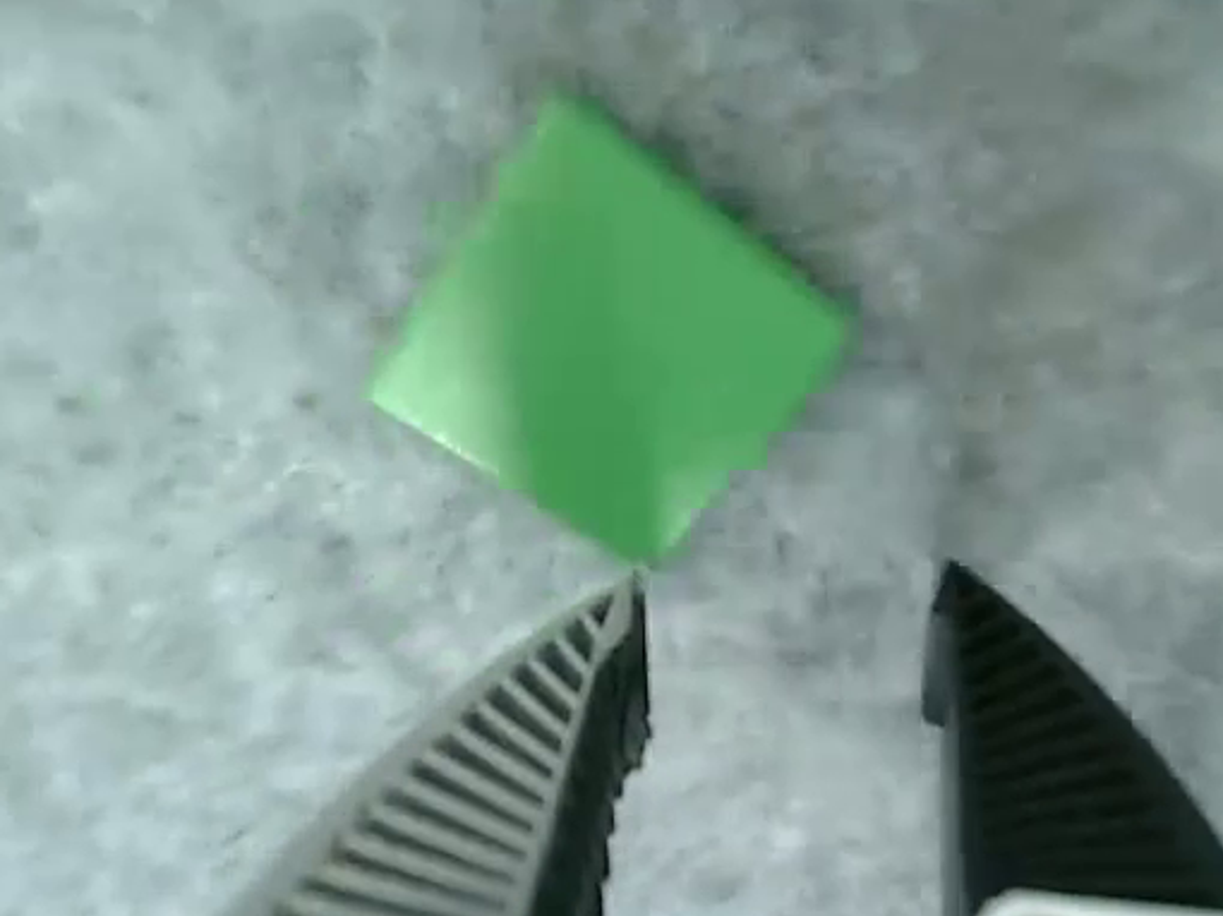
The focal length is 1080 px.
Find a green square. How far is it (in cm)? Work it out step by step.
Position in the image: (610, 348)
Endpoints: (524, 490), (706, 205)
Size in the image = √((706 - 524)² + (490 - 205)²) = 338 px
Physical size ≈ 3.5 cm
Depth = focal length × physical size / size in the image = 1080 × 3.5 / 338 = 11.2 cm
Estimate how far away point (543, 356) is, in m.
0.11
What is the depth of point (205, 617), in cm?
13.1
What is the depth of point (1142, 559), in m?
0.13
